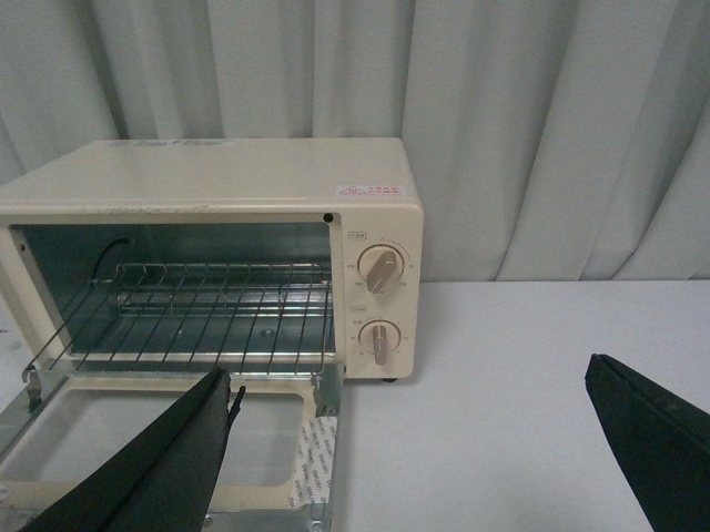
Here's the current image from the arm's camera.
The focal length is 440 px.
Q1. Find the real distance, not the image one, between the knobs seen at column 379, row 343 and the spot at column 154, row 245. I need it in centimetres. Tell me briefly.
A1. About 31.3 cm.

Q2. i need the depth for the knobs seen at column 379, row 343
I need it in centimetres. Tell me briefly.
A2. Estimated at 38.3 cm.

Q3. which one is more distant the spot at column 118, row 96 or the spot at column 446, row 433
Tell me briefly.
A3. The spot at column 118, row 96 is farther.

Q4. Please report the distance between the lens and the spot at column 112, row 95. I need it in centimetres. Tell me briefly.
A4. Around 50.3 cm.

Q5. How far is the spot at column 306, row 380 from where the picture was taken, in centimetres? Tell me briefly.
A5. Depth: 40.7 cm.

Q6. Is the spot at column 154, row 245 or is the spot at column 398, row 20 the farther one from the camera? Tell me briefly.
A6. Farther: the spot at column 154, row 245

